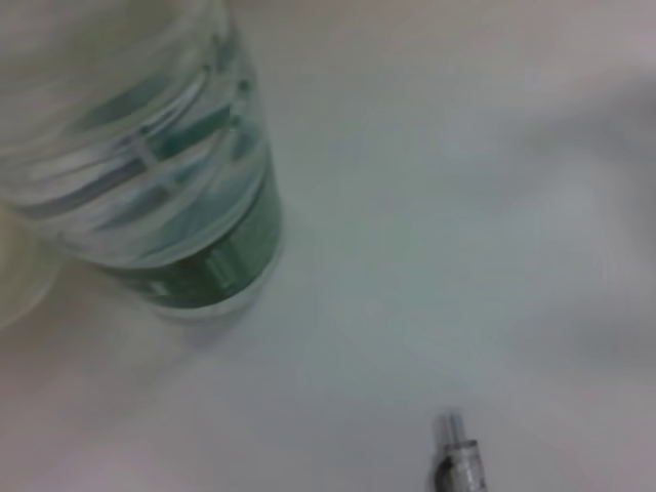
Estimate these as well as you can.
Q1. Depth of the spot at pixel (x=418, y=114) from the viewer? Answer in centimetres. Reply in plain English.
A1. In camera coordinates, the spot at pixel (x=418, y=114) has a depth of 24.5 cm.

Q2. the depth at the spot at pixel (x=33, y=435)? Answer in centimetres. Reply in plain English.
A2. The spot at pixel (x=33, y=435) sits 21.6 cm from the camera.

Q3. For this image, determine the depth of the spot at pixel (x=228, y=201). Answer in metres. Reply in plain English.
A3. Seen from the camera, the spot at pixel (x=228, y=201) lies at a depth of 0.142 m.

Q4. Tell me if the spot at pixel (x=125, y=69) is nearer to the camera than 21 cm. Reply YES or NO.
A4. YES

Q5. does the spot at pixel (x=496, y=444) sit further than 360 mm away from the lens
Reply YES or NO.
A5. NO

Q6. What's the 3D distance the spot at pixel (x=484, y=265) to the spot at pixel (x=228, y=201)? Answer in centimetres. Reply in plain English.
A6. Going straight from the spot at pixel (x=484, y=265) to the spot at pixel (x=228, y=201) covers 11.9 cm.

